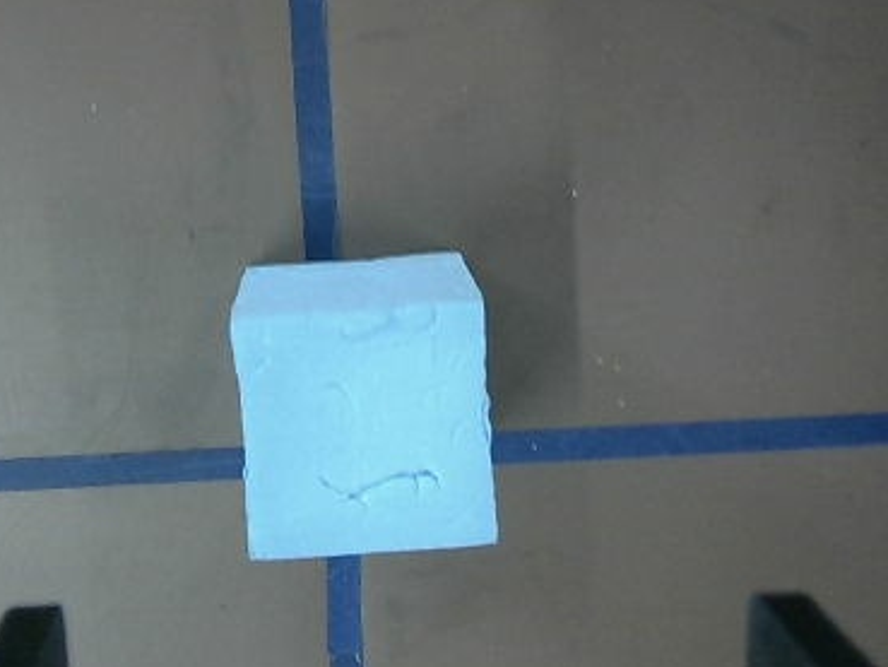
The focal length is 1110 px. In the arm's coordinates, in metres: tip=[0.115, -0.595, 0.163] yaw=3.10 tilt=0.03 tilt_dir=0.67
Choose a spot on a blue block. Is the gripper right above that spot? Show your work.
Blue block: at (362, 403)
Where the gripper would land: (381, 422)
Offset right in the image ≈ -0.004 m
Offset up in the image ≈ 0.005 m
Image right, in the arm's axes = (cos(yaw), sin(yaw)) = (cos(3.10), sin(3.10)) = (-0.999, 0.042)
Image up, in the arm's axes = (-sin(yaw), cos(yaw)) = (-0.042, -0.999)
Move = offset right · image right + offset up · image up = -0.004 · (-0.999, 0.042) + 0.005 · (-0.042, -0.999) = (0.004, -0.005) m
Target = tip + move = (0.115, -0.595) + (0.004, -0.005) = (0.119, -0.600) m
Distance to move = √(0.004² + (-0.005)²) = 0.006 m
Lined up (within 0.02 m)? 0.006 < 0.02, so yes
